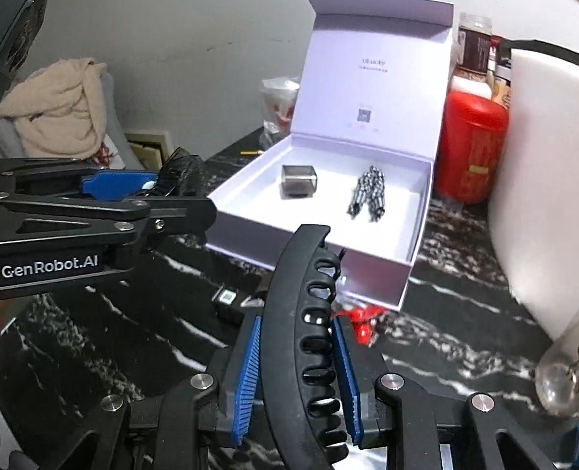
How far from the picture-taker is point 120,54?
0.836 metres

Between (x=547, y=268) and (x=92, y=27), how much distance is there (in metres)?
1.481

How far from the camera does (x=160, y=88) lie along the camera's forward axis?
850mm

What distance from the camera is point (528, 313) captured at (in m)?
0.244

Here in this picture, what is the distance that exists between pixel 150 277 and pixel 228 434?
28.4cm

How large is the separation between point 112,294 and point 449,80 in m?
0.529

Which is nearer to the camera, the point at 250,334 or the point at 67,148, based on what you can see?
the point at 250,334

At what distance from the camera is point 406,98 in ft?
1.248

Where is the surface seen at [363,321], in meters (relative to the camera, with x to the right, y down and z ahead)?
(0.059, 0.069, 0.232)

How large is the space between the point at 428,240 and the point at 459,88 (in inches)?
10.29

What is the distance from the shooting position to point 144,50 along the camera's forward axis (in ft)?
2.574

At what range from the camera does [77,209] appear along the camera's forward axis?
9.1cm

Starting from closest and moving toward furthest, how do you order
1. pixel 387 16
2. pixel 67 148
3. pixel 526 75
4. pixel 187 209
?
pixel 187 209 < pixel 526 75 < pixel 387 16 < pixel 67 148

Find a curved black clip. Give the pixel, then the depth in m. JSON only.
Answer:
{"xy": [303, 364], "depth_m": 0.104}

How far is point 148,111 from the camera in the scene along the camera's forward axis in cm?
93.5

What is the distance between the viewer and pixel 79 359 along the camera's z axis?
22.5cm

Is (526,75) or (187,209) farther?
(526,75)

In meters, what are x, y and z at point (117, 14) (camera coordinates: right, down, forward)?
(-0.610, -0.779, 0.730)
